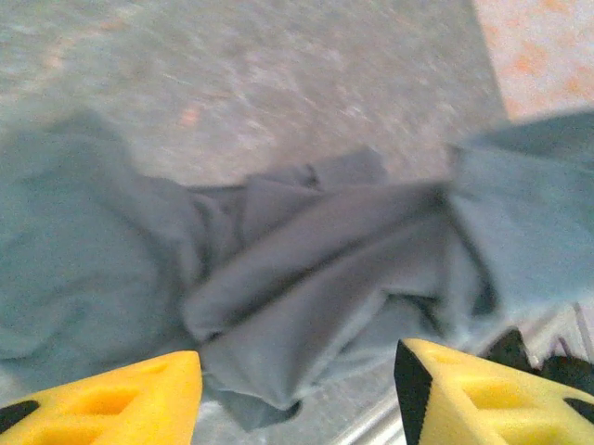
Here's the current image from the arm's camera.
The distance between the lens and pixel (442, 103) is 54.2 centimetres.
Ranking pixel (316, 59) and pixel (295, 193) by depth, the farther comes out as pixel (316, 59).
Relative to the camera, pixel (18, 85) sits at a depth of 27.5 centimetres.
